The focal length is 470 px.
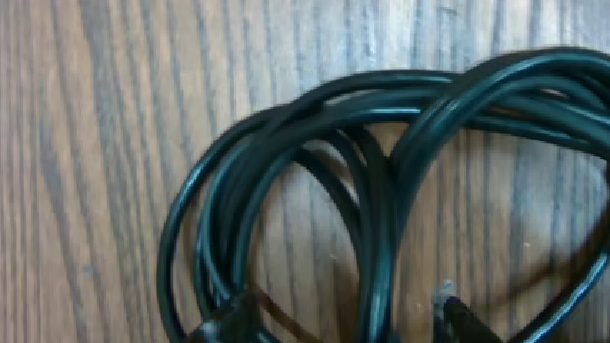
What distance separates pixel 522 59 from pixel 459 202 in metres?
0.048

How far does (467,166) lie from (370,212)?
39mm

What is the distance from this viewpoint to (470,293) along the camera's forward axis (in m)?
0.132

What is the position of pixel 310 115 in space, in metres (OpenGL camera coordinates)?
(0.002, 0.016, -0.129)

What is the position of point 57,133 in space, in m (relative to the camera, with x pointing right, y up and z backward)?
(-0.086, 0.014, -0.171)

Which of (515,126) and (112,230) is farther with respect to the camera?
(112,230)

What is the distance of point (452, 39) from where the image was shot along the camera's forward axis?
128 mm

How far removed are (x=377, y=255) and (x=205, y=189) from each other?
0.072m

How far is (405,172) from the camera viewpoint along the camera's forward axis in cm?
10.9

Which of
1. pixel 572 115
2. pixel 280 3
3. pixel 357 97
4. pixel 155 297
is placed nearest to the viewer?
pixel 572 115

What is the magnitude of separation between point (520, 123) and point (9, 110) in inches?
6.81

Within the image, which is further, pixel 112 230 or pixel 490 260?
pixel 112 230

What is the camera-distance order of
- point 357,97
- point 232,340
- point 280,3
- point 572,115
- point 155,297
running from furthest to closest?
point 155,297
point 280,3
point 357,97
point 572,115
point 232,340

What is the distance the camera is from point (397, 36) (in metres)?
0.132

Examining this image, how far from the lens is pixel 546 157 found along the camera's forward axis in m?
0.123

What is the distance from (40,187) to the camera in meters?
0.175

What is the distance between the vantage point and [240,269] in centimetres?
14.4

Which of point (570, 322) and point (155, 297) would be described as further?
point (155, 297)

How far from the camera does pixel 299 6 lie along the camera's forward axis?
0.141 meters

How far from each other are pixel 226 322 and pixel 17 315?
0.141 metres

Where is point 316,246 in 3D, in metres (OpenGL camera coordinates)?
(0.004, -0.023, -0.145)

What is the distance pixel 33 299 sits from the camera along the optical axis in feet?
0.590

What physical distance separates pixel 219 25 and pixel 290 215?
0.211 ft
